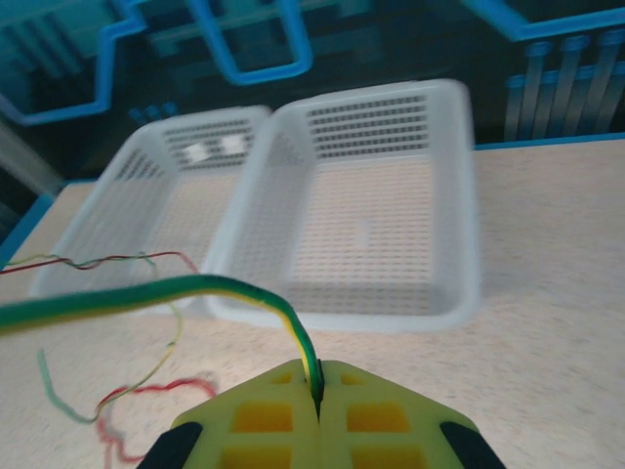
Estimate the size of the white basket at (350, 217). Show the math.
Actual size ≈ 27.2 cm
Opposite edges: (227, 214), (476, 203)
Size in pixels = √((476 − 227)² + (214 − 203)²) = 249 px
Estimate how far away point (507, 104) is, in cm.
50.7
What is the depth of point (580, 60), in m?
0.445
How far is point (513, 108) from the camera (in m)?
0.511
